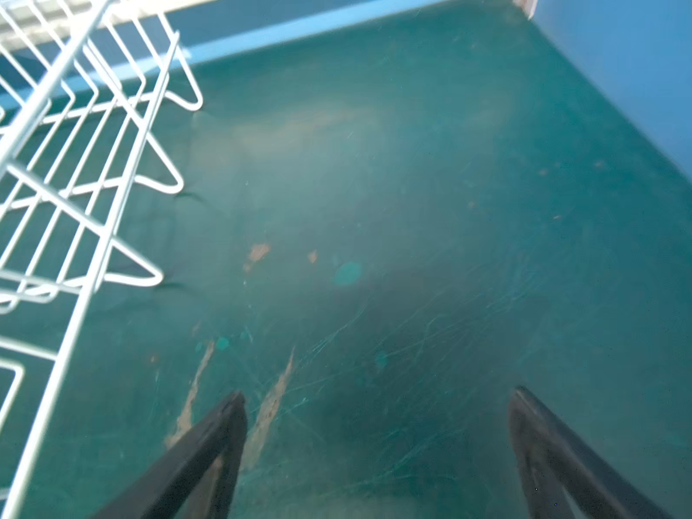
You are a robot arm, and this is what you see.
depth at the spot at 122,307 = 21.5 centimeters
the spot at 296,391 camera range = 17.0 centimeters
which farther the spot at 648,475 vs the spot at 646,271 = the spot at 646,271
3D distance between the spot at 646,271 and the spot at 648,475 = 10.0 centimeters
real distance the spot at 512,391 to the spot at 122,307 = 25.0 centimeters
estimated depth of the spot at 324,446 = 15.6 centimeters
farther object (the spot at 512,391 | the spot at 315,355) = the spot at 315,355
